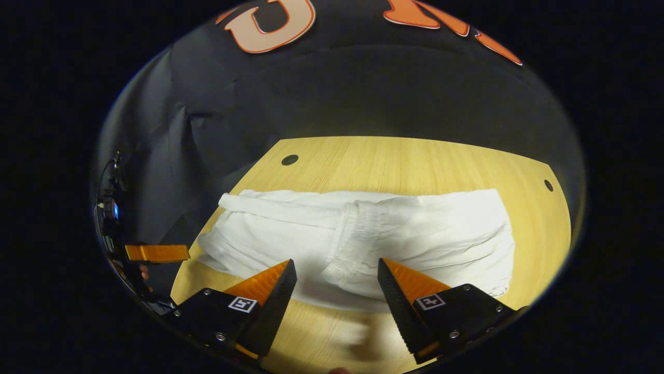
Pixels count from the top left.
### Which is the far one, the point at <253, 227> or the point at <472, 203>?
the point at <253, 227>

### How far from the camera would you say the point at <218, 94> is?
40.1 centimeters

### From the camera's viewpoint, is the point at <231, 271> closer in than the point at <376, 105>?
yes

### How far away from the viewer does the point at <369, 170> sit?
39.8 centimeters

